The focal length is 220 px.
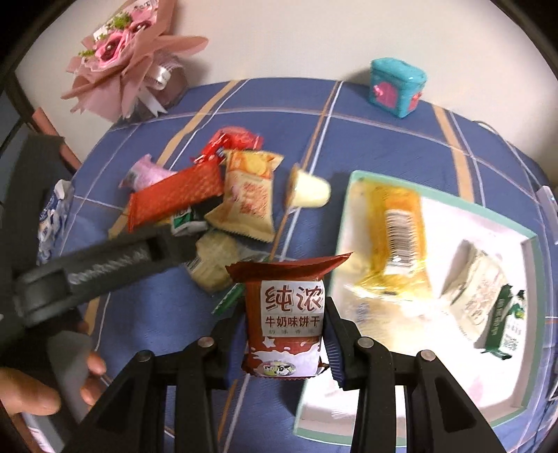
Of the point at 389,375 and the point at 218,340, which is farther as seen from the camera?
the point at 218,340

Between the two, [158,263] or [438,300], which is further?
[438,300]

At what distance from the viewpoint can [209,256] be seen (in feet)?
0.570

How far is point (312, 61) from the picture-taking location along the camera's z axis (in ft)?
1.000

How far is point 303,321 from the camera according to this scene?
0.098 m

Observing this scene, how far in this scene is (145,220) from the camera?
19.2 cm

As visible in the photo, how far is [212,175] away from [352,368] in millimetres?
207

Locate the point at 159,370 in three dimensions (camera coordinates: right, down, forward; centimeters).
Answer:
(-4.8, 4.8, 6.2)

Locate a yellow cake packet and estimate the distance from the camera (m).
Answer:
(398, 229), 0.140 m

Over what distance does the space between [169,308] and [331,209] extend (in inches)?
7.46

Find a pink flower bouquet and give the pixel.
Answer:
(128, 59)

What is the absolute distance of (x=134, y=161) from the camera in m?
0.301

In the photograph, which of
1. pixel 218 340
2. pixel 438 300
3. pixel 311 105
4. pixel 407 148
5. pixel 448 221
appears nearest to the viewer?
pixel 218 340

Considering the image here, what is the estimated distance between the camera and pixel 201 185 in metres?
0.201

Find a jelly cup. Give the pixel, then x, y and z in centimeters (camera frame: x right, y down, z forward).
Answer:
(308, 189), at (2.4, -5.0, 18.7)

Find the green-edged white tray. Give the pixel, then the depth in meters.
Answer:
[348, 196], 0.184 meters

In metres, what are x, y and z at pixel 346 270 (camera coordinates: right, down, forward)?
(0.055, 0.021, 0.179)

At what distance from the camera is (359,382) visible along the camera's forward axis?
2.48 inches

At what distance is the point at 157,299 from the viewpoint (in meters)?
0.191

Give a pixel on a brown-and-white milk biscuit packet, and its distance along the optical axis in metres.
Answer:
[286,320], 0.098 metres

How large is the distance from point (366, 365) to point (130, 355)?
0.233 meters

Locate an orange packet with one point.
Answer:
(249,196)

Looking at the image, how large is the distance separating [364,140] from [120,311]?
367 millimetres
